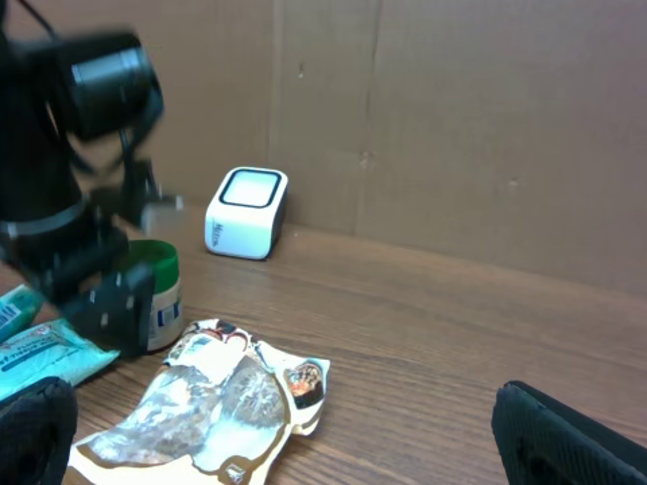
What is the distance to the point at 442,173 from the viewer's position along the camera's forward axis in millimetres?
584

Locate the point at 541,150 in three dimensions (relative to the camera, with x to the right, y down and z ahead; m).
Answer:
(0.255, -0.109, 0.536)

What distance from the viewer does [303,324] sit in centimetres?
44.3

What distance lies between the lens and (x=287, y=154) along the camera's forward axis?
650 mm

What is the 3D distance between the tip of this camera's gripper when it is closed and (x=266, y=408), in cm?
23.1

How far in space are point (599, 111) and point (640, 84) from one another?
4.1 centimetres

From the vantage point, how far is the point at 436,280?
552 millimetres

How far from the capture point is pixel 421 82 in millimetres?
553

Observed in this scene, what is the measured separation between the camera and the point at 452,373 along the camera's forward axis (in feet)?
1.30

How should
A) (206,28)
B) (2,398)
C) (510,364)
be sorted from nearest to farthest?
(2,398), (510,364), (206,28)

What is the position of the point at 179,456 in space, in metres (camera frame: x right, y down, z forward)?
(-0.089, 0.132, 0.263)

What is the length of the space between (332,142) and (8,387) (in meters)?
0.47

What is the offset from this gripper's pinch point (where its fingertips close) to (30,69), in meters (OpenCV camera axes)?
(-0.160, -0.134, 0.141)

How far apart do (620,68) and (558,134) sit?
83mm

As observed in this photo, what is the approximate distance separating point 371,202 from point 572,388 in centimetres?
33.6

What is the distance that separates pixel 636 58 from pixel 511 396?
0.53 metres

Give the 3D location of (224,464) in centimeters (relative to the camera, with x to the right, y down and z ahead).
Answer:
(-6.1, 13.6, 26.4)

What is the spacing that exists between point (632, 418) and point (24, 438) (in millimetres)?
432

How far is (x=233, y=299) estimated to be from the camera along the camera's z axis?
0.47m

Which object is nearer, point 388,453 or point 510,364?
point 388,453

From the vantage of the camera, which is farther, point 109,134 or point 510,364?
point 510,364

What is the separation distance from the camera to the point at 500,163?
55.6 cm

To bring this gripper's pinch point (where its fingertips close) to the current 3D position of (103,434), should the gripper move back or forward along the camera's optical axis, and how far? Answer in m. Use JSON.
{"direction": "forward", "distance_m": 0.165}

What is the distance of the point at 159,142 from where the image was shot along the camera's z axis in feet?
2.38

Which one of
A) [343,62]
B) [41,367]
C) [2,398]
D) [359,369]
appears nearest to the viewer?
[2,398]

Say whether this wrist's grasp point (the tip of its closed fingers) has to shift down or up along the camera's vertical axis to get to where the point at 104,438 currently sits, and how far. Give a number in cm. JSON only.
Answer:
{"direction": "down", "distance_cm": 8.5}

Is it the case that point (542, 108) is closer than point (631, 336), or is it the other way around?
point (631, 336)
